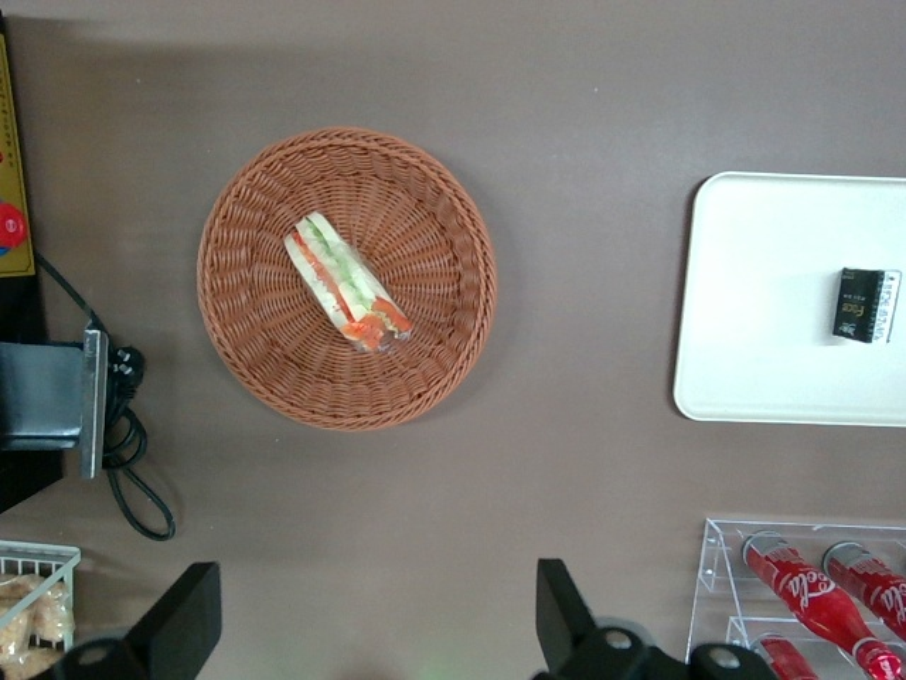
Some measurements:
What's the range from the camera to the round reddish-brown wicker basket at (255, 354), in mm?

571 millimetres.

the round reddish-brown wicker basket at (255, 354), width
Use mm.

292 millimetres.

